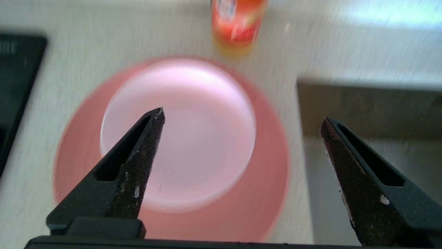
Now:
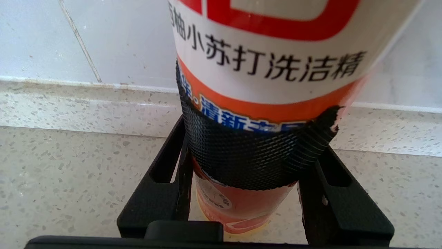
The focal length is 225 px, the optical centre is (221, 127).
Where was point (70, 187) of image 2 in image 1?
[135, 40]
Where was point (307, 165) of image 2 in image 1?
on the gripper
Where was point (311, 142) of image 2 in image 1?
on the gripper
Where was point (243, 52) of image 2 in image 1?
out of view
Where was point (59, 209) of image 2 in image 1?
[133, 51]
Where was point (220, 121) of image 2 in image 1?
out of view
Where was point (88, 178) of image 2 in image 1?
[145, 35]
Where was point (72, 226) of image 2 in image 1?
[144, 58]
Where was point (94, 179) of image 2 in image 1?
[149, 36]
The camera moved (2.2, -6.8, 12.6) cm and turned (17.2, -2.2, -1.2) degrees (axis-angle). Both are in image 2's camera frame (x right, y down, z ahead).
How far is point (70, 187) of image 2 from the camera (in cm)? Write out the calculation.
Same point in image 1: (135, 40)
Lens distortion: small
Corrected for the turn = (135, 40) rotated by (-17.2, 2.2, 1.2) degrees = (151, 111)
Disparity in x = 151 − 70 = 81 px
Pixels from centre = 151 − 221 = -70 px
Depth = (focal length × move right − pixels from centre × move ahead) / disparity = (225 × 2.2 − (-70) × 12.6) / 81 = (495 − (-882)) / 81 = 1377 / 81 = 17.0 cm
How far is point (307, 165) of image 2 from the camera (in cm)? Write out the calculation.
Same point in image 1: it moves with the camera, so can't triangulate
Depth ≈ 8.9 cm
